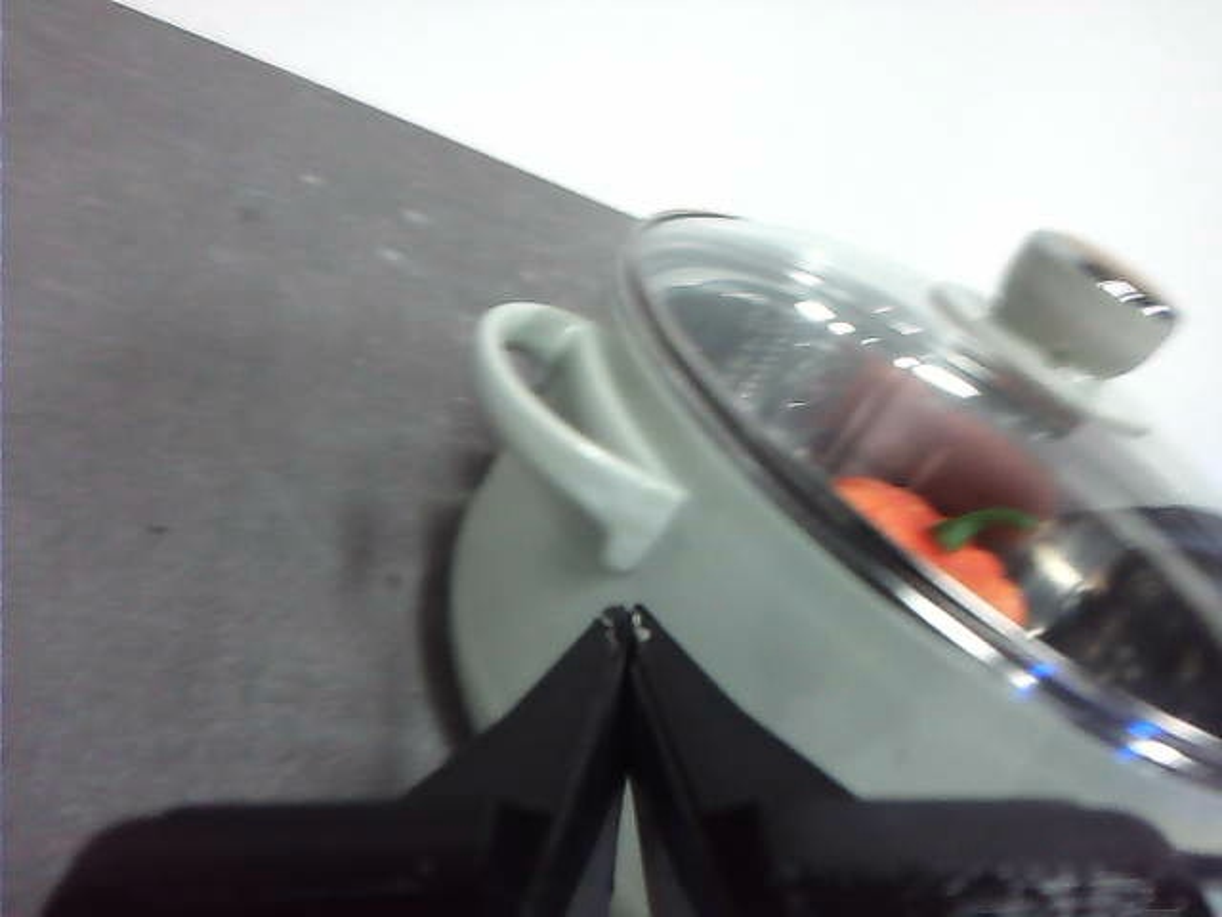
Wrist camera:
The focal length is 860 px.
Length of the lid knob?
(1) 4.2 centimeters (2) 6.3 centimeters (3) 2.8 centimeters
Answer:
(1)
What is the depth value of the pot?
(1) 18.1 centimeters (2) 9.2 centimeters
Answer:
(1)
